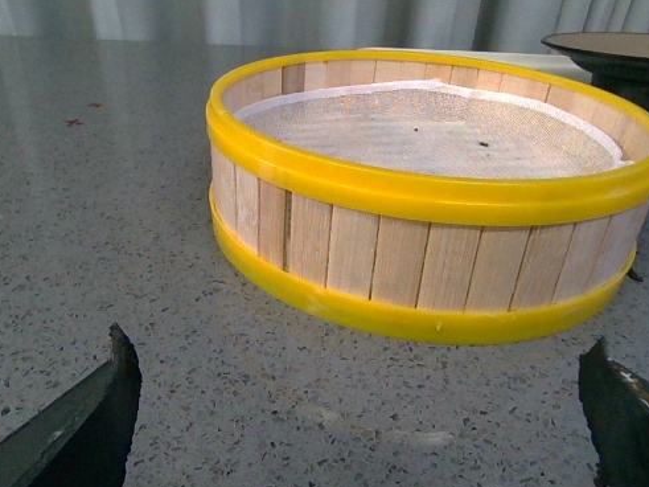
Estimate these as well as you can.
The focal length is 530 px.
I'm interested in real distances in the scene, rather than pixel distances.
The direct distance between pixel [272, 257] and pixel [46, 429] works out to six inches.
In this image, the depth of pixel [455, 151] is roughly twelve inches.
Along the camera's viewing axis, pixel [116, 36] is twenty-seven inches out.
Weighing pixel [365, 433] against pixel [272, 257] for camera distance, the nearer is pixel [365, 433].
